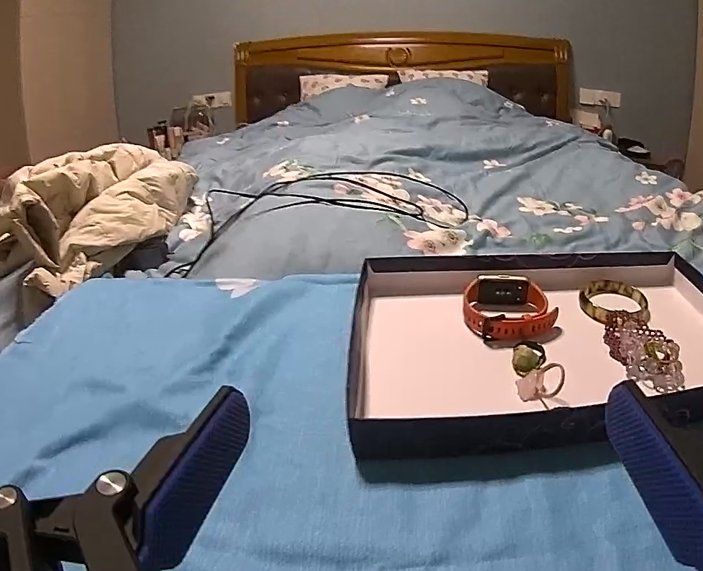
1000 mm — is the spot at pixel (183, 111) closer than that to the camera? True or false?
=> False
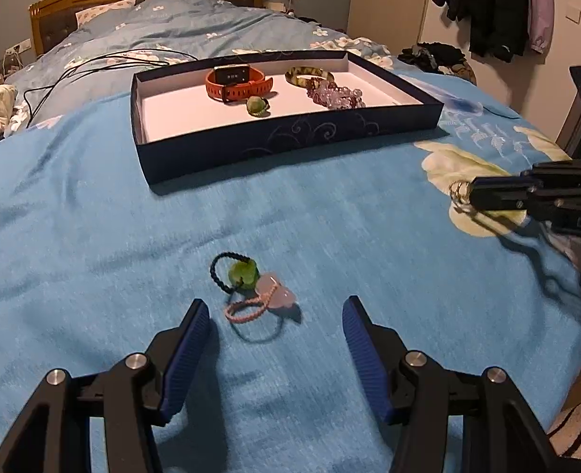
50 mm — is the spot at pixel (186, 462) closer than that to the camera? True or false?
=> False
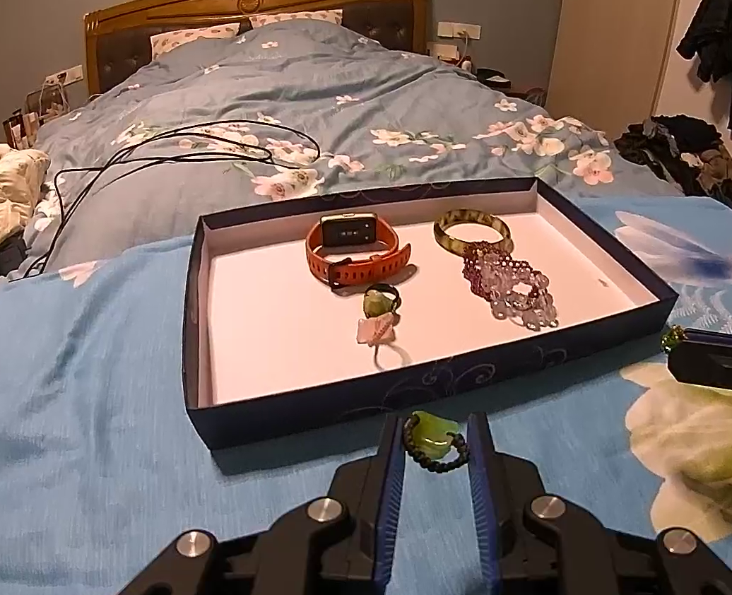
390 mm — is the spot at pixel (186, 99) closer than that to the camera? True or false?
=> False
